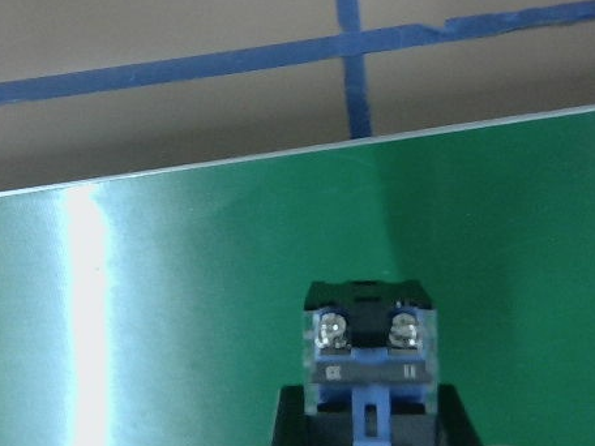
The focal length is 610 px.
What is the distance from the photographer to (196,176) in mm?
213

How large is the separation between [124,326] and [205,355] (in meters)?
0.03

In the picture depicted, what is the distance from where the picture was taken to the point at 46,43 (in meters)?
0.28

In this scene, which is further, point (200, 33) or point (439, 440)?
point (200, 33)

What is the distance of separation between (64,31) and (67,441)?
174 mm

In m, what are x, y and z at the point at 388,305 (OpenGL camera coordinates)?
(0.022, -0.020, -0.145)

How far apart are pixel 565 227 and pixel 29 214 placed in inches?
7.40

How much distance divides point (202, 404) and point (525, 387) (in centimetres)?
11.6

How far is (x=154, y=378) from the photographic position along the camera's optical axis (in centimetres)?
22.3

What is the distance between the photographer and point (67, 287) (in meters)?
0.22

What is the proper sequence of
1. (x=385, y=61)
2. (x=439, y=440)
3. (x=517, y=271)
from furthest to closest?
(x=385, y=61) > (x=517, y=271) > (x=439, y=440)

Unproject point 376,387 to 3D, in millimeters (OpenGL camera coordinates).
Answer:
(18, -37, -138)

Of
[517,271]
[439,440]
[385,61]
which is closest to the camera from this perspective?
[439,440]

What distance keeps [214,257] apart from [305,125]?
0.09 m

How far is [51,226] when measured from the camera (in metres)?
0.22

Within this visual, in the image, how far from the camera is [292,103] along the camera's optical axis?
0.27m

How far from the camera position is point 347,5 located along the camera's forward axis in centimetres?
26.4

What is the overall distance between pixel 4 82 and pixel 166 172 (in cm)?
12.0

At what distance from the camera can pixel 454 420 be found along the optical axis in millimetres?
137

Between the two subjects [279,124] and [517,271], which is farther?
[279,124]

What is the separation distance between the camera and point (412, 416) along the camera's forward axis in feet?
0.45

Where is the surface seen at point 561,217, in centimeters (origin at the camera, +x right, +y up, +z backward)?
(9.1, 0.2, -20.6)
